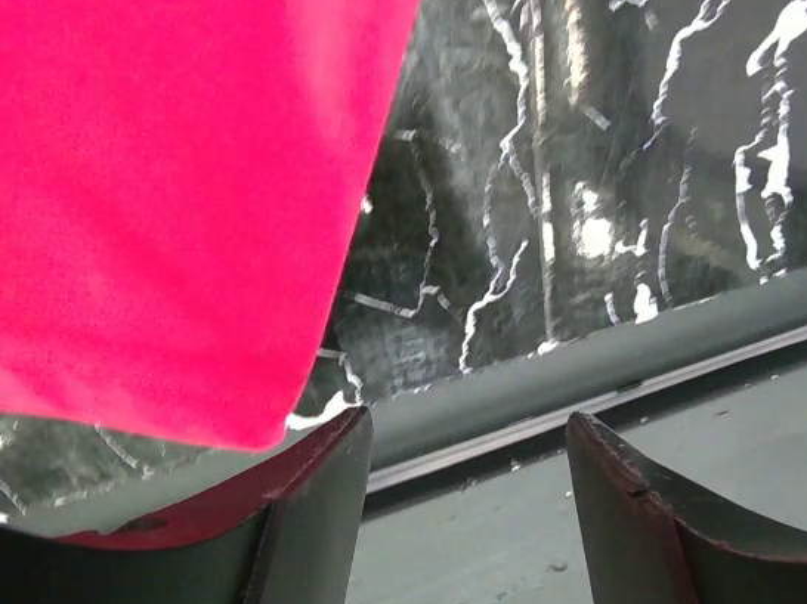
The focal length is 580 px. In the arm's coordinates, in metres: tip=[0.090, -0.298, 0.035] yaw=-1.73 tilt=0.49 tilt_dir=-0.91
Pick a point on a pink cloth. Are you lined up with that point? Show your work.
Pink cloth: pixel (188, 139)
Where the gripper would land: (438, 378)
Gap right in the picture ≈ -0.053 m
Gap up in the picture ≈ 0.071 m
Picture right, in the arm's axes = (cos(yaw), sin(yaw)) = (cos(-1.73), sin(-1.73)) = (-0.159, -0.987)
Picture up, in the arm's axes = (-sin(yaw), cos(yaw)) = (0.987, -0.159)
Move = gap right × picture right + gap up × picture up = -0.053 × (-0.159, -0.987) + 0.071 × (0.987, -0.159) = (0.079, 0.041) m
Target = tip + move = (0.090, -0.298) + (0.079, 0.041) = (0.169, -0.257) m
Distance to move = √(0.079² + 0.041²) = 0.089 m
Lined up (within 0.02 m)? 0.089 ≥ 0.02, so no
